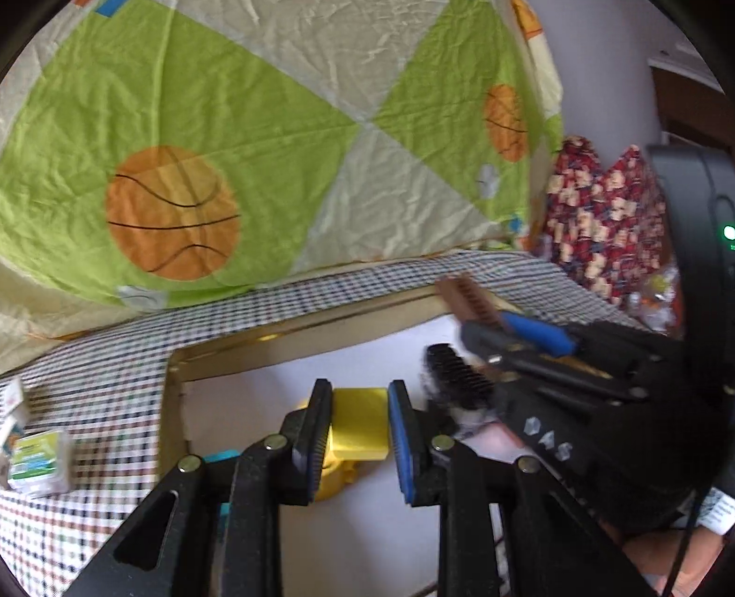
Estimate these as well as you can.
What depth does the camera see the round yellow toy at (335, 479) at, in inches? Roughly 5.0 inches.
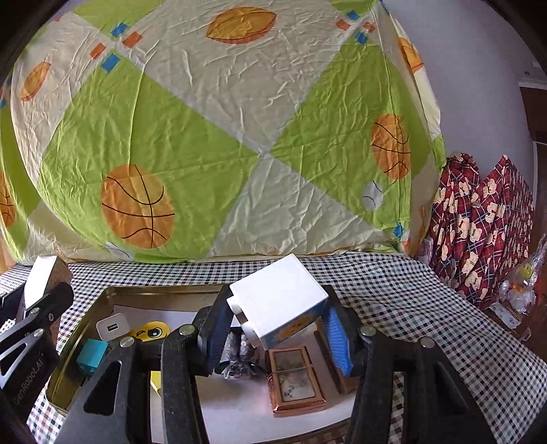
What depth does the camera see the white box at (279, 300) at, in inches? Roughly 3.7 inches.
